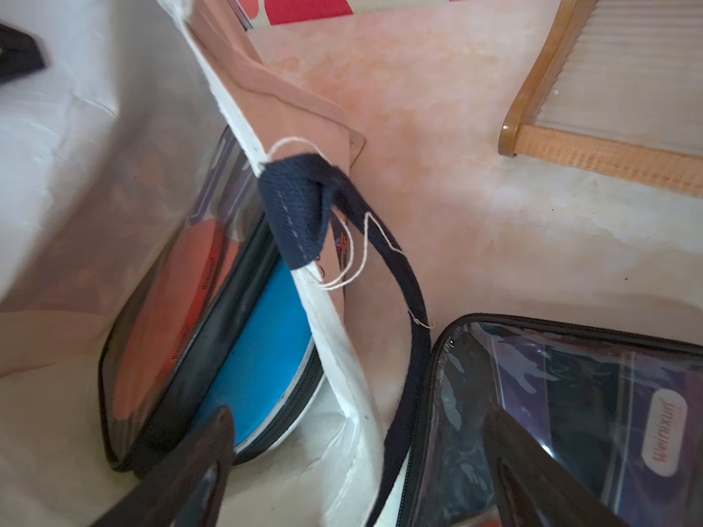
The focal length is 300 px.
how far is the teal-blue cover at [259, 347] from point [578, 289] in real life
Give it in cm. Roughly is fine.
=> Around 22 centimetres.
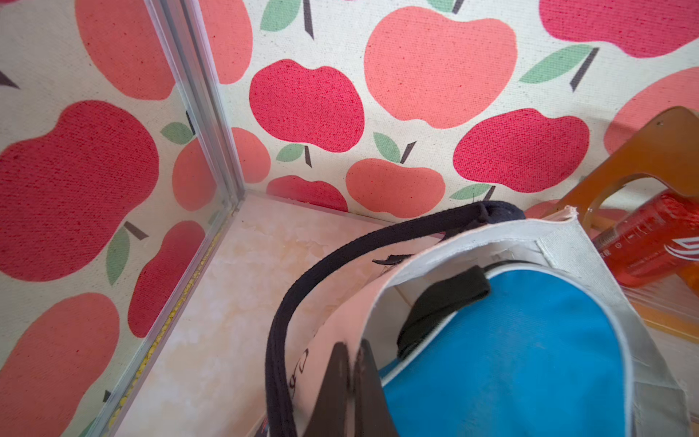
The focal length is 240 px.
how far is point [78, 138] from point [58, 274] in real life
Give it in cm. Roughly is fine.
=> Around 13 centimetres.
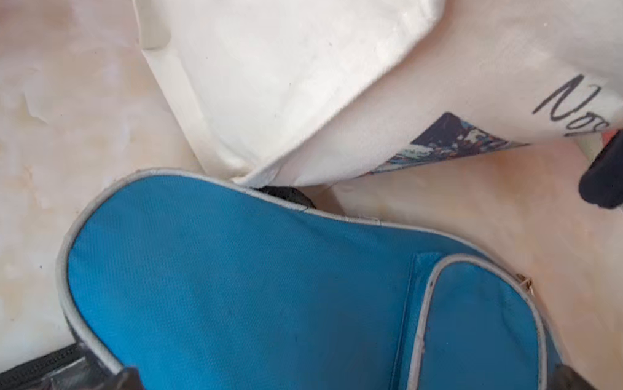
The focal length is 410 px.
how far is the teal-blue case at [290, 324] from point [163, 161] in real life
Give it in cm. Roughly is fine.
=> Around 14 centimetres.
